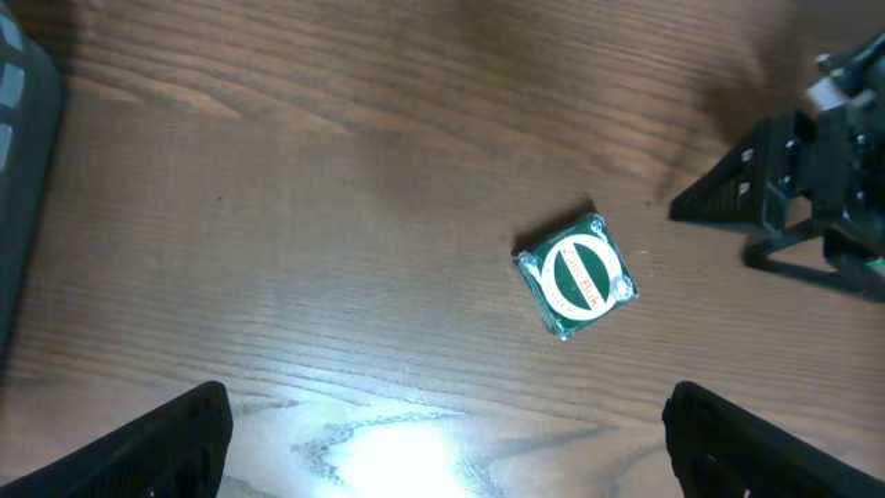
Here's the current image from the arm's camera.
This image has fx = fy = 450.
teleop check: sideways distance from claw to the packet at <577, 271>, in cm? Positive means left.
-8.4
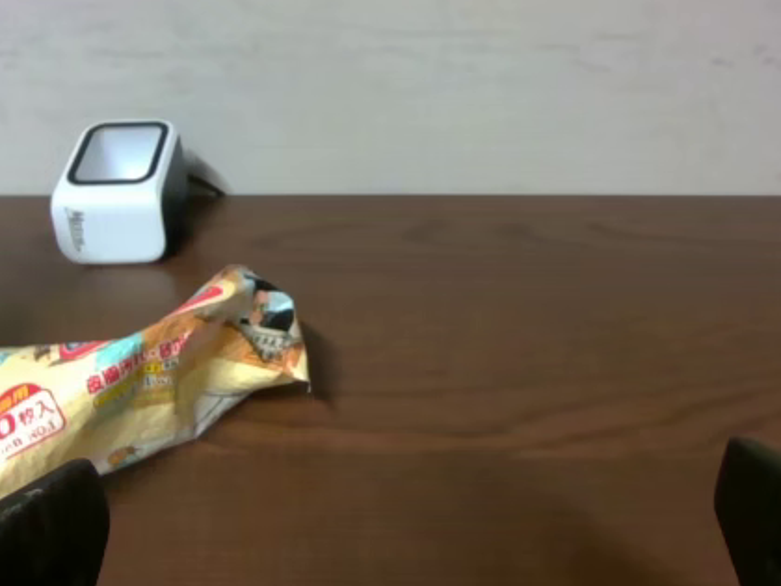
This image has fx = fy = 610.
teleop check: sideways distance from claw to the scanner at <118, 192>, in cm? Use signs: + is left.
+21.7
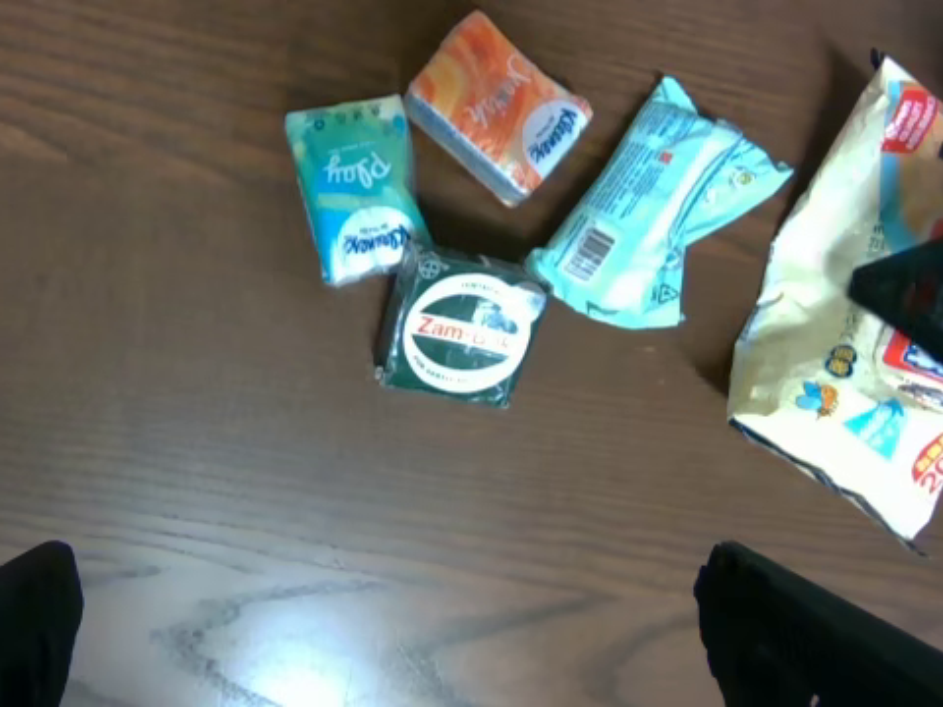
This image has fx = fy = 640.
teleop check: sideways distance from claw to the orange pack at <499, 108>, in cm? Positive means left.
-5.1
